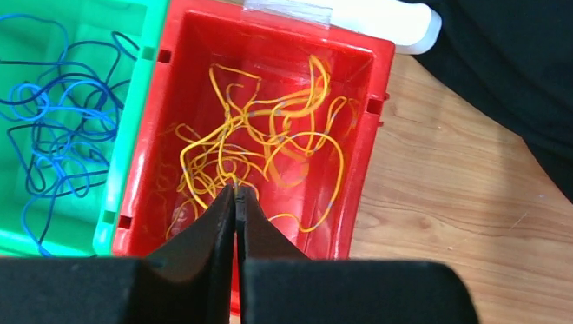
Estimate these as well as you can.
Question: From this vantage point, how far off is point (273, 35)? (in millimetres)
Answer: 195 millimetres

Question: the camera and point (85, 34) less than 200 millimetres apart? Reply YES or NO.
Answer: NO

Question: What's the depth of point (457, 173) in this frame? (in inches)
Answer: 11 inches

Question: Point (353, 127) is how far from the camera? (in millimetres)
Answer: 203 millimetres

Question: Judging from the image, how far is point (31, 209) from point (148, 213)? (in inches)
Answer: 5 inches

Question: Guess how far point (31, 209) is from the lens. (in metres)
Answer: 0.25 metres

